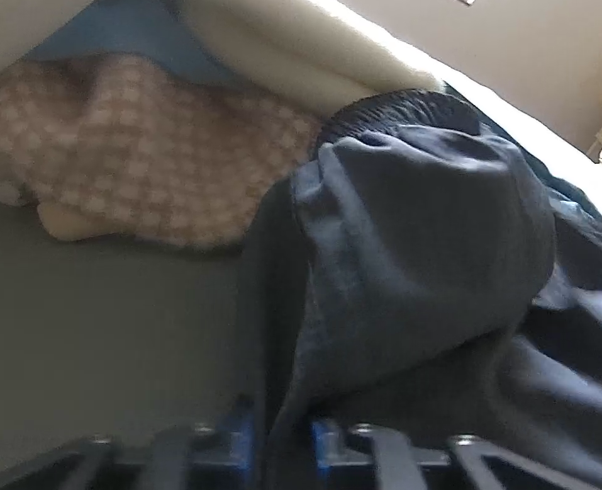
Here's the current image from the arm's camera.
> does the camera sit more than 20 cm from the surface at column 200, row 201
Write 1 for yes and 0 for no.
1
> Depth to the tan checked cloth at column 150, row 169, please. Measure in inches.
Around 9 in.
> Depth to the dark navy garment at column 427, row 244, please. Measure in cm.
Around 16 cm.
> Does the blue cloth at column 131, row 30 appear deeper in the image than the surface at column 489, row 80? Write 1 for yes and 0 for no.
0
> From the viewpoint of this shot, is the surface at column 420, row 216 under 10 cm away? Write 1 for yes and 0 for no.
0
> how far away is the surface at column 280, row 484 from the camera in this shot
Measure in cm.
Around 14 cm.
